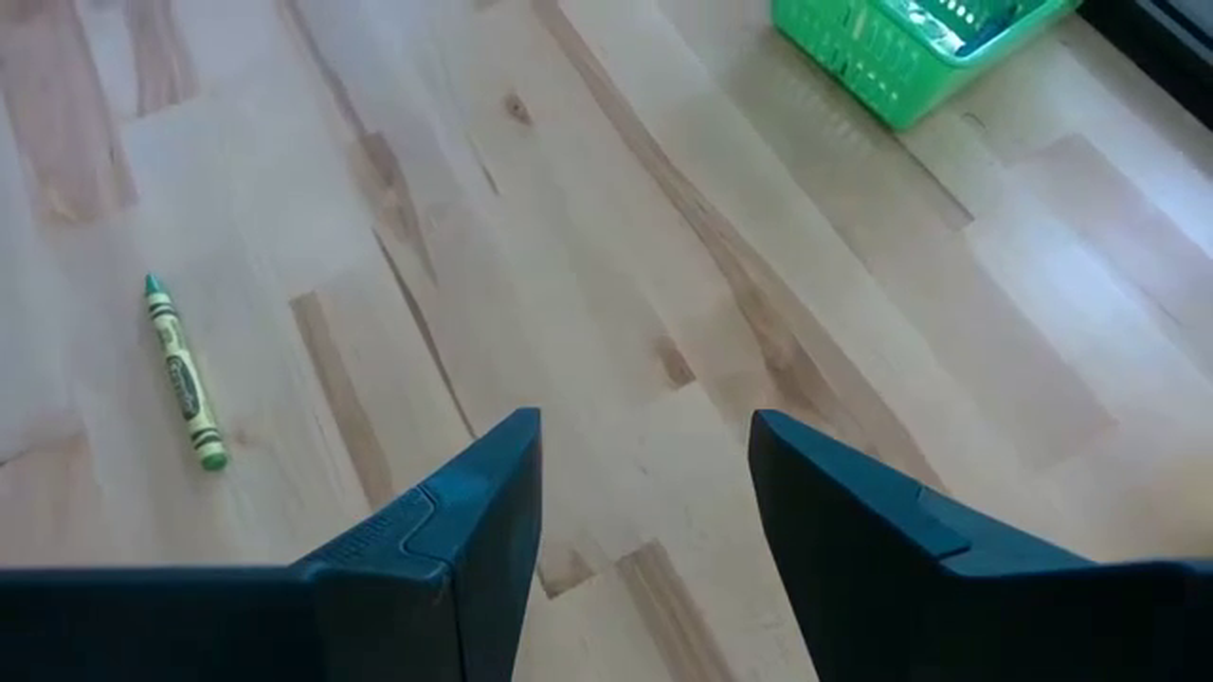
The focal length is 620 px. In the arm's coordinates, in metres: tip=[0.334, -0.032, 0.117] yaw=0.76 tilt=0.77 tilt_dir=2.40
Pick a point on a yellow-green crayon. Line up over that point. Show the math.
Yellow-green crayon: pixel (182, 370)
Where the gripper would land: (654, 524)
Offset right in the image ≈ -0.182 m
Offset up in the image ≈ 0.056 m
Image right, in the arm's axes = (cos(yaw), sin(yaw)) = (cos(0.76), sin(0.76)) = (0.725, 0.689)
Image up, in the arm's axes = (-sin(yaw), cos(yaw)) = (-0.689, 0.725)
Move = offset right · image right + offset up · image up = -0.182 · (0.725, 0.689) + 0.056 · (-0.689, 0.725) = (-0.171, -0.085) m
Goal = tip + move = (0.334, -0.032) + (-0.171, -0.085) = (0.163, -0.117) m
Length of the move = √((-0.171)² + (-0.085)²) = 0.191 m
Lined up to begin with (within 0.02 m)? 0.191 ≥ 0.02, so no
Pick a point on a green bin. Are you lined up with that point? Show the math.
Green bin: pixel (861, 36)
Where the gripper would land: (654, 524)
Offset right in the image ≈ 0.093 m
Offset up in the image ≈ 0.195 m
Image right, in the arm's axes = (cos(yaw), sin(yaw)) = (cos(0.76), sin(0.76)) = (0.725, 0.689)
Image up, in the arm's axes = (-sin(yaw), cos(yaw)) = (-0.689, 0.725)
Move = offset right · image right + offset up · image up = 0.093 · (0.725, 0.689) + 0.195 · (-0.689, 0.725) = (-0.067, 0.205) m
Goal = tip + move = (0.334, -0.032) + (-0.067, 0.205) = (0.267, 0.173) m
Length of the move = √((-0.067)² + 0.205²) = 0.216 m
Lined up (within 0.02 m)? 0.216 ≥ 0.02, so no
